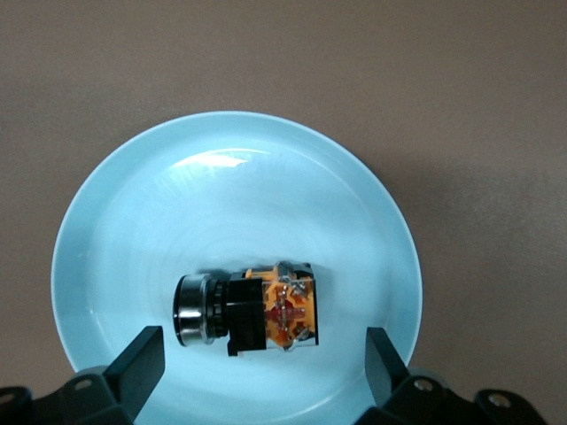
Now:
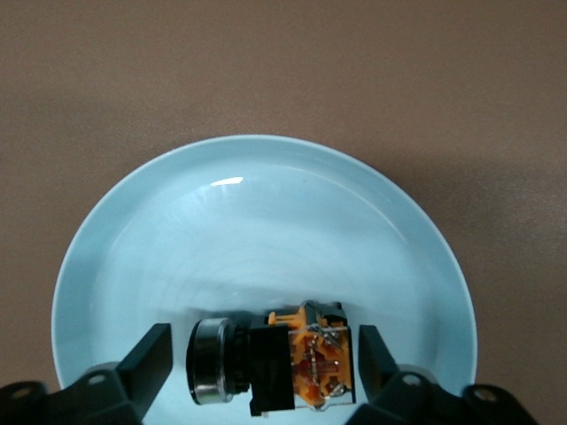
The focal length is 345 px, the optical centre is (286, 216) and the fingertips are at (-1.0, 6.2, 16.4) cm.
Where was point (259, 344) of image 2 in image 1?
[236, 296]
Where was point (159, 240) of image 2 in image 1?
[149, 205]
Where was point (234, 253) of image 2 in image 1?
[217, 218]
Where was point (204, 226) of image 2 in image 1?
[191, 193]
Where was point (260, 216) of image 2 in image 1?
[242, 186]
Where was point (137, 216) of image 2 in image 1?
[130, 183]
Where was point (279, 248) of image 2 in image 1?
[257, 214]
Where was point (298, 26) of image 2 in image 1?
[279, 18]
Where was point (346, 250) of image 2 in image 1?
[316, 217]
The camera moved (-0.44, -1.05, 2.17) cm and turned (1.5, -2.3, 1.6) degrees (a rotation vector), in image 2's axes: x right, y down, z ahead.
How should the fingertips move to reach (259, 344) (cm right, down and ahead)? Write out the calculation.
Match in image 1: (236, 296)
Lens distortion: small
Without the rotation = (236, 296) rotated by (-1.5, 2.3, -1.6) degrees = (252, 306)
Parallax in y = 306 - 344 = -38 px
Pixels from centre = 306 - 216 = 90 px
Depth = (focal length * move down - pixels from centre * move ahead) / parallax = (345 * (-1.05) - 90 * 2.17) / (-38) = (-362.25 - 195.3) / (-38) = -557.55 / (-38) = 14.7 cm
Right of the camera = (x - centre x) * depth / focal length = (259 - 286) * 14.7 / 345 = -1.2 cm
Down from the camera = (y - centre y) * depth / focal length = (344 - 216) * 14.7 / 345 = 5.5 cm
From the fingertips = (right, down, depth) - fingertips = (-1.2, 5.5, 14.7) - (-1.0, 6.2, 16.4) = (-0.2, -0.7, -1.7) cm
Would closing now pinch that exact spot? yes
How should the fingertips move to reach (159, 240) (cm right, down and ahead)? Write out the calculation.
Match in image 1: (149, 205)
Lens distortion: small
Without the rotation = (149, 205) rotated by (-1.5, 2.3, -1.6) degrees = (165, 218)
Parallax in y = 218 - 240 = -22 px
Pixels from centre = 218 - 216 = 2 px
Depth = (focal length * move down - pixels from centre * move ahead) / parallax = (345 * (-1.05) - 2 * 2.17) / (-22) = (-362.25 - 4.34) / (-22) = -366.59 / (-22) = 16.7 cm
Right of the camera = (x - centre x) * depth / focal length = (159 - 286) * 16.7 / 345 = -6.1 cm
Down from the camera = (y - centre y) * depth / focal length = (240 - 216) * 16.7 / 345 = 1.2 cm
From the fingertips = (right, down, depth) - fingertips = (-6.1, 1.2, 16.7) - (-1.0, 6.2, 16.4) = (-5.1, -5.0, 0.3) cm
Would closing now pinch that exact spot? no
